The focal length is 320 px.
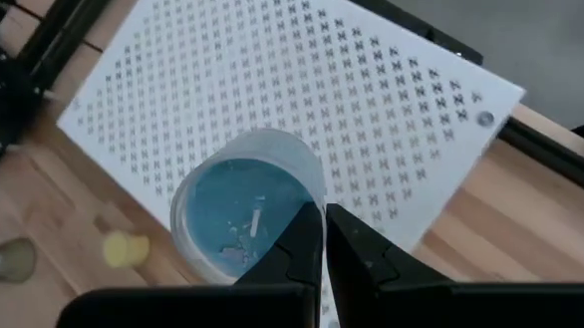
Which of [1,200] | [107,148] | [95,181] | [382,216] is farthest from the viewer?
[1,200]

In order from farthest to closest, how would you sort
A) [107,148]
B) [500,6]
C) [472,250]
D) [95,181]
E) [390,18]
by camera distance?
[500,6], [390,18], [95,181], [472,250], [107,148]

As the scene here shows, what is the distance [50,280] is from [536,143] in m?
0.662

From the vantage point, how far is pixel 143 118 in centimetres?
28.4

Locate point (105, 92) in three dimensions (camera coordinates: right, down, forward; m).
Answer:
(-0.175, -0.067, 0.301)

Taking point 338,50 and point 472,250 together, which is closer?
point 338,50

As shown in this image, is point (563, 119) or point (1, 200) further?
point (563, 119)

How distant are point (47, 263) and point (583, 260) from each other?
2.243 feet

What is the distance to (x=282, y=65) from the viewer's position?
0.844ft

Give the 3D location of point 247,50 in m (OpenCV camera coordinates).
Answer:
(-0.037, -0.094, 0.267)

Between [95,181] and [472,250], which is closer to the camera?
[472,250]

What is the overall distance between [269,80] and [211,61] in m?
0.056

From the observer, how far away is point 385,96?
0.765ft

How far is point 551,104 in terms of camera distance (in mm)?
1100

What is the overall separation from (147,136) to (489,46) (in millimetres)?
1303

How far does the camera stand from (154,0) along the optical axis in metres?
0.299

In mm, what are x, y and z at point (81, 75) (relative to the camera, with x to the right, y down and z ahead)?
(-343, -144, 523)

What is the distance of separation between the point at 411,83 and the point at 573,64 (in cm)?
127.6

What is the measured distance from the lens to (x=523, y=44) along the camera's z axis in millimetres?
1142

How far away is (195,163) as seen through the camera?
26.4 cm

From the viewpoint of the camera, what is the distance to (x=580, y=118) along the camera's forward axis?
3.518 feet

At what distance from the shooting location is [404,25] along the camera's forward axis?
0.755m

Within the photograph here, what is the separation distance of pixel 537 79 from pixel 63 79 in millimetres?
1391
